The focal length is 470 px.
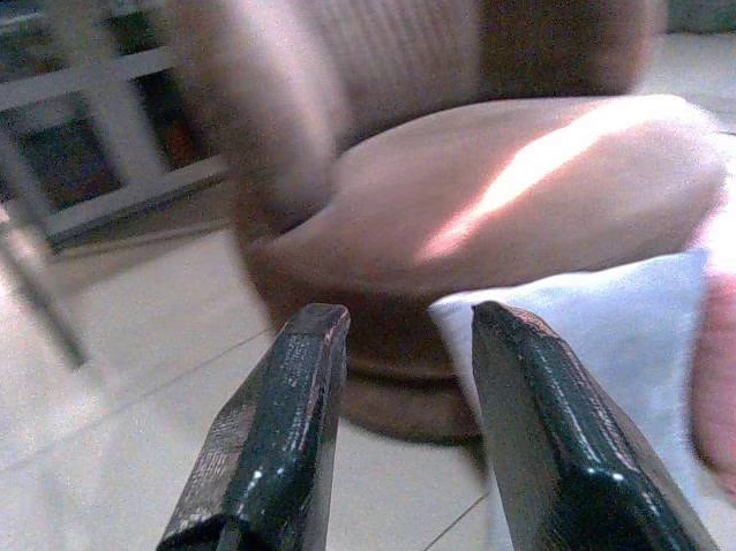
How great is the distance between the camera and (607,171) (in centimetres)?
57.1

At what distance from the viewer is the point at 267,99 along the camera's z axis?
1.767 feet

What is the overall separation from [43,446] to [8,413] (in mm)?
152

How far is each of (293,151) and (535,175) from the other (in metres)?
0.29

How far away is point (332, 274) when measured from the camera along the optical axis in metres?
0.54

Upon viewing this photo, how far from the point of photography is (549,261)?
19.64 inches

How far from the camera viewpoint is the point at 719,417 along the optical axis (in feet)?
1.79

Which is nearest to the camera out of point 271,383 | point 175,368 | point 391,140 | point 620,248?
point 271,383

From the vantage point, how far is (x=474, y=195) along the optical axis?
21.83 inches

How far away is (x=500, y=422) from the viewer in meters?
0.08

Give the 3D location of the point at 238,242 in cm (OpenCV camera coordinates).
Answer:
(-18.5, -4.7, 67.7)

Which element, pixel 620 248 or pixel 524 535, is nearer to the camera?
pixel 524 535

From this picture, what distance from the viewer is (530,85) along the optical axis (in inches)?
35.59

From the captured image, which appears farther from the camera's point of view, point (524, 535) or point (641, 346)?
point (641, 346)

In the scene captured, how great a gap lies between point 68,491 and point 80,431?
12.0 centimetres

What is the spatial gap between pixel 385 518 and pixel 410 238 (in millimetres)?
402

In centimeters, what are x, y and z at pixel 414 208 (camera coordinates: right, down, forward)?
(5.6, -8.0, 56.3)

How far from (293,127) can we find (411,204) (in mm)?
168

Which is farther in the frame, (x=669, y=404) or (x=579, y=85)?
(x=579, y=85)

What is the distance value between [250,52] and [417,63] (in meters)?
0.41

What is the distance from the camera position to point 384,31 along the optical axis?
822 mm

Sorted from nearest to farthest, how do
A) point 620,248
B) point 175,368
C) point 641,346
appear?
point 641,346 → point 620,248 → point 175,368

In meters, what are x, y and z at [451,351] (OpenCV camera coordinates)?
(0.083, 0.075, 0.463)
